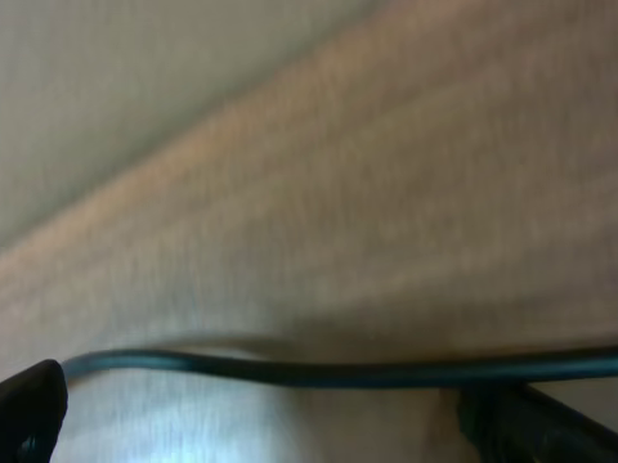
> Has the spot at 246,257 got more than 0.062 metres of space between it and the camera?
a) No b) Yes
b
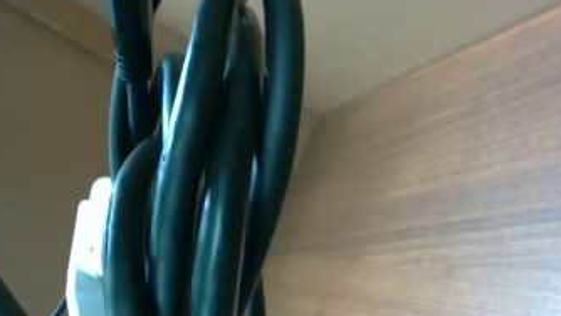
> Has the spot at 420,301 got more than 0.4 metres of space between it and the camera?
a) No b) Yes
b
